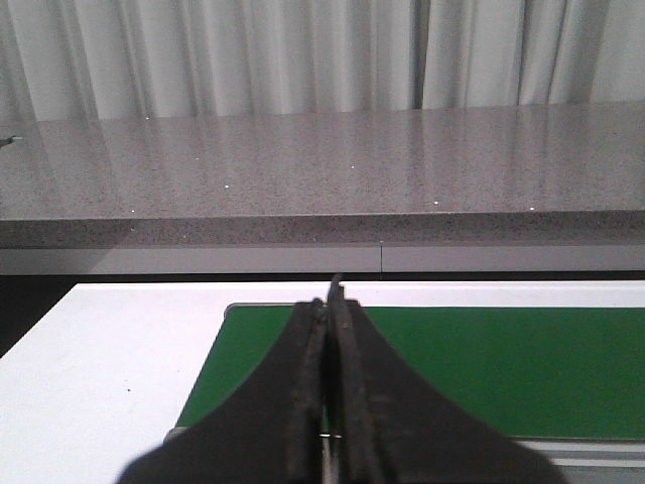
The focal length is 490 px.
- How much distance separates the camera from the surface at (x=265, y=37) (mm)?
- 1184 mm.
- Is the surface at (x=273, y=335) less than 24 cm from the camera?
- No.
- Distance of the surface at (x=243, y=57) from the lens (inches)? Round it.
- 47 in.
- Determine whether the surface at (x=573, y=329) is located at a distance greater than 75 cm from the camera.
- No.
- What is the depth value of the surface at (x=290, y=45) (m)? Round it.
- 1.19 m.
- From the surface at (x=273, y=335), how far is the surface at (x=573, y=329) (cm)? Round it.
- 25 cm.
